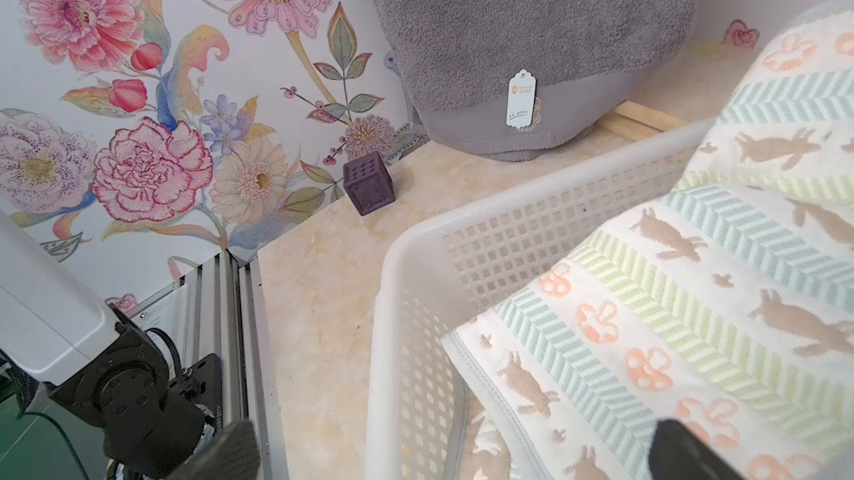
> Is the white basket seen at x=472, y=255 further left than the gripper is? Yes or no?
no
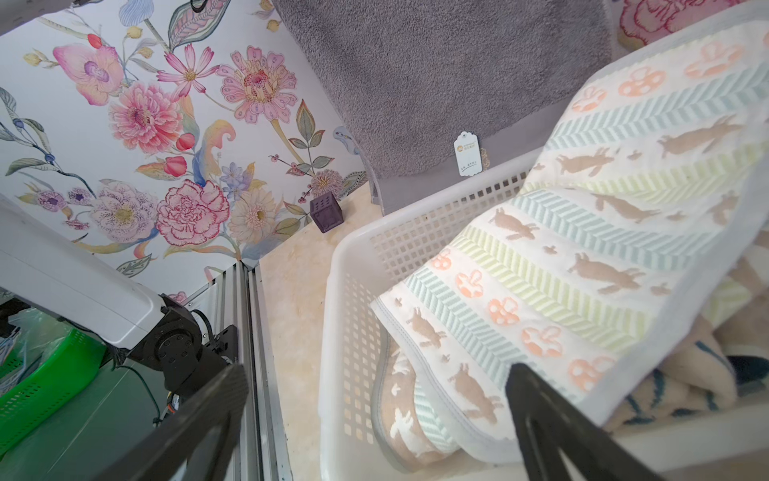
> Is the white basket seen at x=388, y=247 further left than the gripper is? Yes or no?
no
